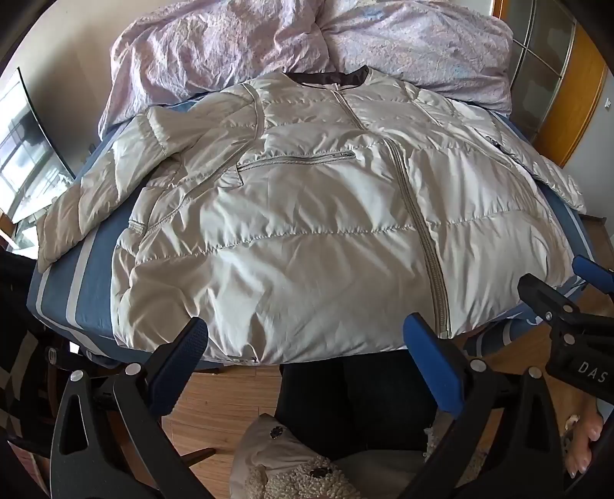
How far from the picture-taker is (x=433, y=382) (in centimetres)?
7.0

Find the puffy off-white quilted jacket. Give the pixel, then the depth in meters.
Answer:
(307, 214), 0.180 meters

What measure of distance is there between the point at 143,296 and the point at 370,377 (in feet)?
1.168

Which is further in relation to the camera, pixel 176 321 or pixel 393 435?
pixel 393 435

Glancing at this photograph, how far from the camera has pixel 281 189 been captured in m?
0.188

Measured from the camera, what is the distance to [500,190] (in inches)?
7.30

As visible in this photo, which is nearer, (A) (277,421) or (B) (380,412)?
(B) (380,412)

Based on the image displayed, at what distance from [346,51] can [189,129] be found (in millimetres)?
400

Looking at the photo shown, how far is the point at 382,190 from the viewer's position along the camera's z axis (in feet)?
0.629

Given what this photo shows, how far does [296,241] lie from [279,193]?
46mm

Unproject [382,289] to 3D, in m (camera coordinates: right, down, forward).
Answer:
(0.050, 0.026, 0.147)

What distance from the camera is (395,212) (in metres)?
0.184

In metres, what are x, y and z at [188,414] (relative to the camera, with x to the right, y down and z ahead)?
(-0.434, 0.611, 0.638)

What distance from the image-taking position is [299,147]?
0.227m

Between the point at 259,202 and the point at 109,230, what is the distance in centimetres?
24.1

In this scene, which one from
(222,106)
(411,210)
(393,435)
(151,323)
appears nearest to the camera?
(151,323)

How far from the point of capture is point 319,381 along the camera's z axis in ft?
1.263

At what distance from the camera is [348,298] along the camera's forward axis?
0.142 metres
